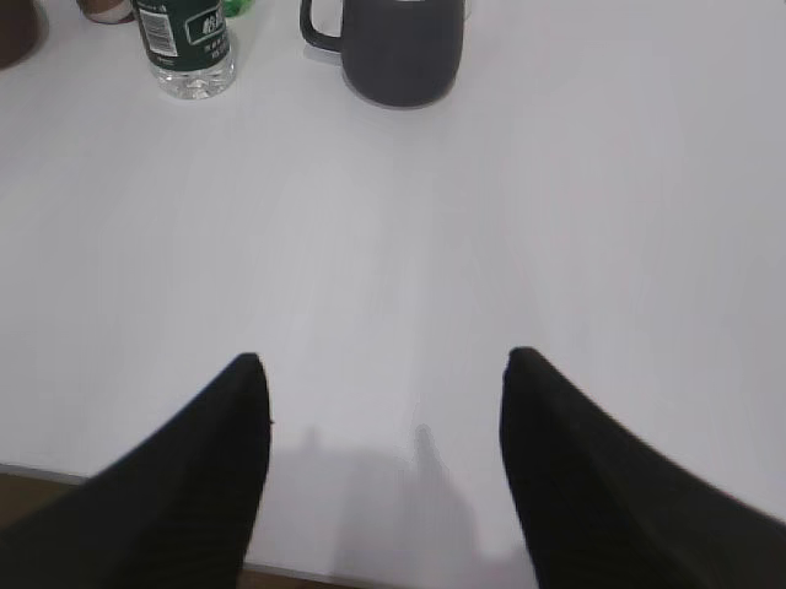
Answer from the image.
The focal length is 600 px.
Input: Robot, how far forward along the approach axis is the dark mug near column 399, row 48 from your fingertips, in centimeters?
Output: Approximately 32.6 cm.
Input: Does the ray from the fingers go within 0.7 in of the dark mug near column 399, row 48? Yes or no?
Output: No.
